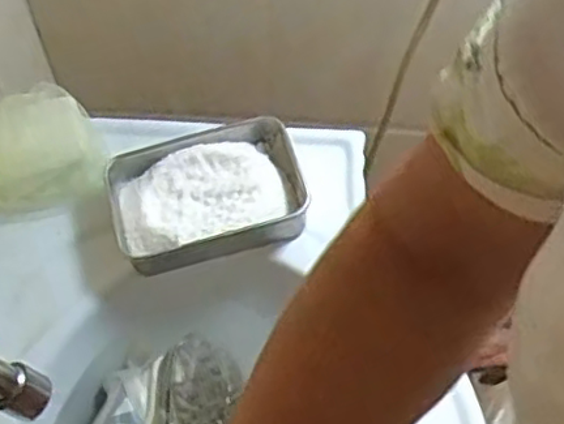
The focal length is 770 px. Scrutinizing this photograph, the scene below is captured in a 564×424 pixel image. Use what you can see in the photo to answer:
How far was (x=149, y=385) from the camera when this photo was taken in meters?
0.578

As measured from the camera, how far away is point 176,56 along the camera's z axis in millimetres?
842

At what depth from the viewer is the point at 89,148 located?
618 millimetres

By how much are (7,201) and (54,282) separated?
0.256 ft

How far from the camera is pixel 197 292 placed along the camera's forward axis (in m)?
0.598

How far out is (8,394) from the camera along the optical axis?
0.345 meters

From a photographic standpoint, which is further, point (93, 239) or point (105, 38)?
point (105, 38)

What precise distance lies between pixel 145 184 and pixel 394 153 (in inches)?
14.92

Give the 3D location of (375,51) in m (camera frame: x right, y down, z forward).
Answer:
(0.094, -0.163, 0.790)

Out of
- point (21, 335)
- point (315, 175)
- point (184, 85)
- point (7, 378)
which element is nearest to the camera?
point (7, 378)

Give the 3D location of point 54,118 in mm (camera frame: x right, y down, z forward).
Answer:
(-187, -77, 624)

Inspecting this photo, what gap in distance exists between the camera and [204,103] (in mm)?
891

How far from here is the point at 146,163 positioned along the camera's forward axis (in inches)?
24.09

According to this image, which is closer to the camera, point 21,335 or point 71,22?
point 21,335

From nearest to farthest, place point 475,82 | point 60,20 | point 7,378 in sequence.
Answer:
point 475,82 < point 7,378 < point 60,20

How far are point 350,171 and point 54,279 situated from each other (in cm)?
24.8

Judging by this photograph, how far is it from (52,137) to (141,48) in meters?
0.250

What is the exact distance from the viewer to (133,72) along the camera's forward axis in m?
0.852

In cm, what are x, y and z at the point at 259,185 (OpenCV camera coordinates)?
(-1.7, -2.0, 58.6)

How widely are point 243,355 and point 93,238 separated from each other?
0.494 feet

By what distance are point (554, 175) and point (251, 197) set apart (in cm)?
35.3

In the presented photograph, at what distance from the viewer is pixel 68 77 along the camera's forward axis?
83.8 centimetres

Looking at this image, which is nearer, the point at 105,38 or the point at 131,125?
the point at 131,125
